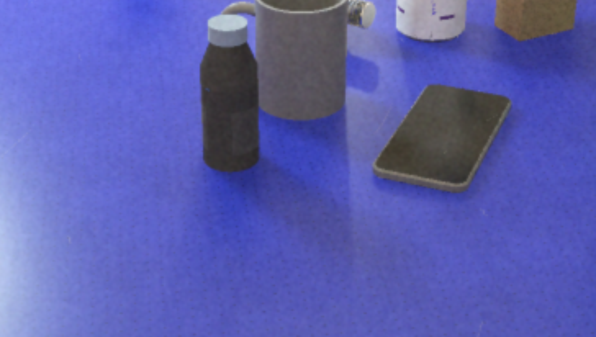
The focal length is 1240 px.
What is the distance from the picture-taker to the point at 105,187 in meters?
0.95

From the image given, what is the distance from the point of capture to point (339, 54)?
1031 millimetres

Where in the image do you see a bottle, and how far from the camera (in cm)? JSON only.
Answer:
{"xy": [230, 97], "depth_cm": 93.7}

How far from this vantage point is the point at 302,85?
3.370 ft

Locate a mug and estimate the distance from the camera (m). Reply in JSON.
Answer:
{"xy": [300, 46], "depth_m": 1.009}

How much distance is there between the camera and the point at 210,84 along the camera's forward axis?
3.070ft

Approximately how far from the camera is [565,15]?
1.19 m

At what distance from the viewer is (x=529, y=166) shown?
98.0 cm

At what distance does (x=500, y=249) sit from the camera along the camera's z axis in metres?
0.88

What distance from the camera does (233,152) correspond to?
0.96 meters
